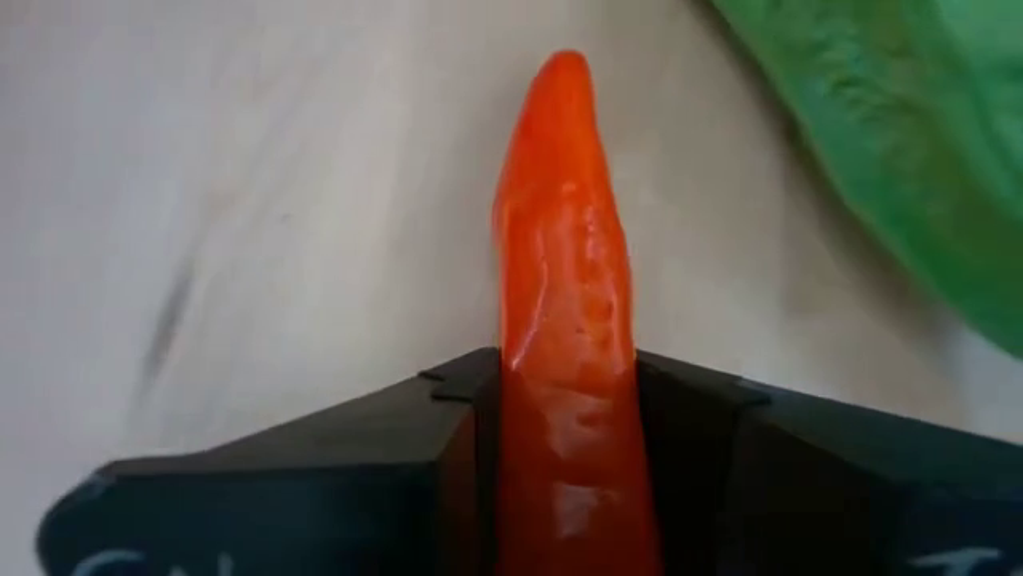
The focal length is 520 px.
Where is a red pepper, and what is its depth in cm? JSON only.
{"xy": [577, 528], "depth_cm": 8.2}
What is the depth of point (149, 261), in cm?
11.0
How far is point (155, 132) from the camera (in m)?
0.115
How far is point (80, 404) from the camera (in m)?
0.104
